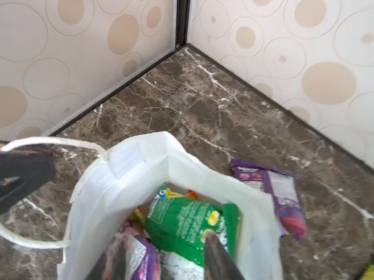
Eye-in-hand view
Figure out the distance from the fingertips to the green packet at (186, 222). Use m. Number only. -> 0.186
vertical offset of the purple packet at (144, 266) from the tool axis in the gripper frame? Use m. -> down 0.116
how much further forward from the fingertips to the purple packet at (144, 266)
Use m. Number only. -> 0.060
